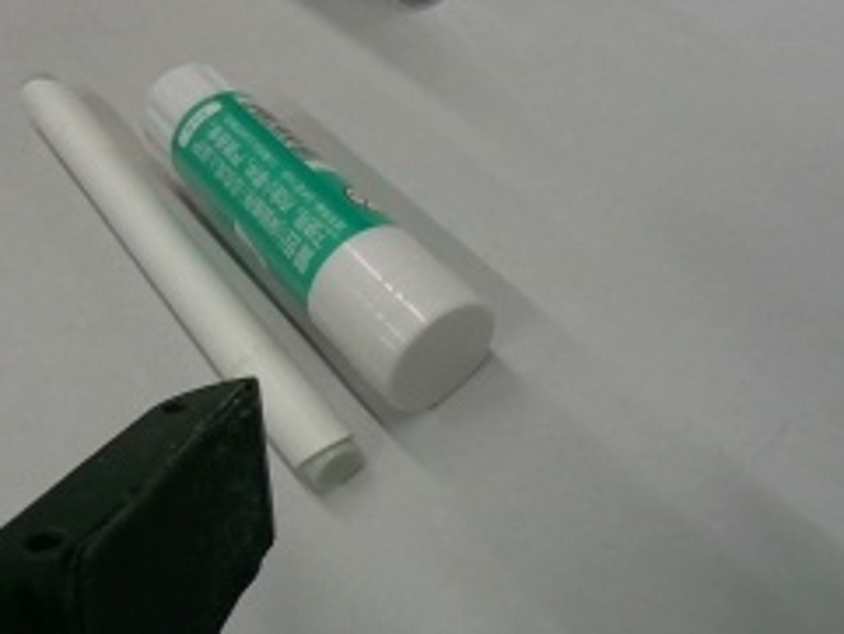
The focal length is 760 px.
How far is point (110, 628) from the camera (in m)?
0.062
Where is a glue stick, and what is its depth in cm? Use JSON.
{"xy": [337, 260], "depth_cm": 14.0}
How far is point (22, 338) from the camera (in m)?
0.168
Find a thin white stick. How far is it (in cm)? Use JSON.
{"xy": [306, 432], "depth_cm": 14.0}
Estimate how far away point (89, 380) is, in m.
0.161
